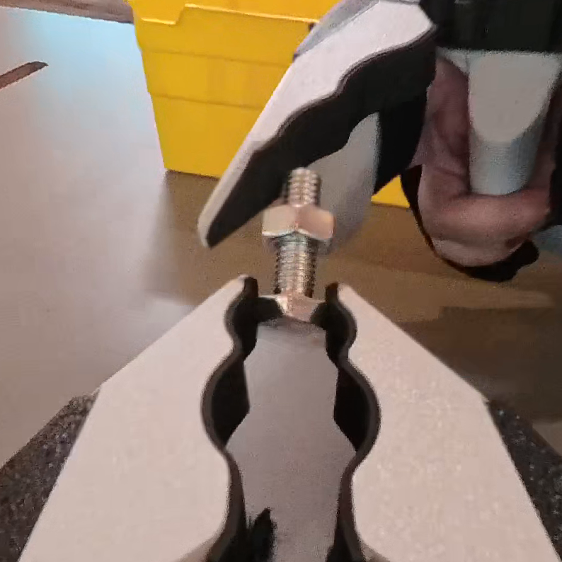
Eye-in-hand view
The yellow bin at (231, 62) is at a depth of 33 cm.
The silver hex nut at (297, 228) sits 12 cm from the camera.
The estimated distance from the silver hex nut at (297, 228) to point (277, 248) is 1 cm.
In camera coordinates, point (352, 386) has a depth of 10 cm.
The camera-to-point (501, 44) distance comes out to 18 cm.
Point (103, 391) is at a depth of 9 cm.
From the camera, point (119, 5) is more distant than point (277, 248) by 325 cm.
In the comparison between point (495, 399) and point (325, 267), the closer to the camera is point (495, 399).
